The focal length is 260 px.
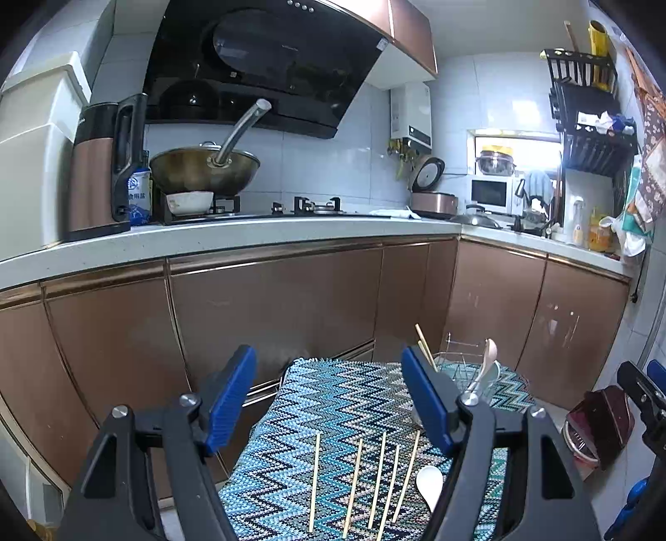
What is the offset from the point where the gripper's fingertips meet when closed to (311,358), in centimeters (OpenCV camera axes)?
(-4.7, 16.9, 51.5)

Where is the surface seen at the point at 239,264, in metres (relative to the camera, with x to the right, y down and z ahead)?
(-0.169, -0.030, 0.459)

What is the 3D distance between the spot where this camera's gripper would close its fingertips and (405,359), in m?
0.04

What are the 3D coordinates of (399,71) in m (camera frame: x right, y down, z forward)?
(0.383, -1.138, 1.010)

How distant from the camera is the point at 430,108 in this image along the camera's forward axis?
141.3 centimetres

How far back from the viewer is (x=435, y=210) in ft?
4.71

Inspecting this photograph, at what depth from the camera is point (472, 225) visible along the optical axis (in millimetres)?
1030

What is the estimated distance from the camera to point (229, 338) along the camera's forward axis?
480mm

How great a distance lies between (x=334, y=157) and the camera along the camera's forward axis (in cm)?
120.9

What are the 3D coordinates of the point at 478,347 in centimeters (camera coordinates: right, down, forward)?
(73.7, 33.0, 107.8)

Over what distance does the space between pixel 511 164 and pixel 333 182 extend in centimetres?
119.1

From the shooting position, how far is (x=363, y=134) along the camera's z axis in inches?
50.81

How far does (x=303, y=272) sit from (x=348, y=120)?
108.4 centimetres

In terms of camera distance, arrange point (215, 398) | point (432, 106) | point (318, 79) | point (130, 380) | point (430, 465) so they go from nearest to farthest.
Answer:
point (215, 398)
point (430, 465)
point (130, 380)
point (318, 79)
point (432, 106)

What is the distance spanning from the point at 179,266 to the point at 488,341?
1.769 feet

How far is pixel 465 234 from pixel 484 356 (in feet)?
2.84

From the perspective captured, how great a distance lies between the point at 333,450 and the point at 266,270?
0.36 meters

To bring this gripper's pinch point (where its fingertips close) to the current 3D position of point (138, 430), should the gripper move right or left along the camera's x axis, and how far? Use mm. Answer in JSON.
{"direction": "left", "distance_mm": 69}

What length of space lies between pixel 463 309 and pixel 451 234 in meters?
0.38

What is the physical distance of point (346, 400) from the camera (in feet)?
1.56

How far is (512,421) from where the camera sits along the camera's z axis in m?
0.07

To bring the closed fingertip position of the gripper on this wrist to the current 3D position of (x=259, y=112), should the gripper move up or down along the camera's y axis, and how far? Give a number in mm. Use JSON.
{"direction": "up", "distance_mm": 319}

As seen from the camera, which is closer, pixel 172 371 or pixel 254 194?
pixel 172 371

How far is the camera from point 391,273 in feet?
2.56

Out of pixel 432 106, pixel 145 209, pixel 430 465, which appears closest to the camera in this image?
pixel 430 465

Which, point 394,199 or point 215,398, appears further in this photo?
point 394,199

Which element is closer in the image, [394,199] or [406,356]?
[406,356]
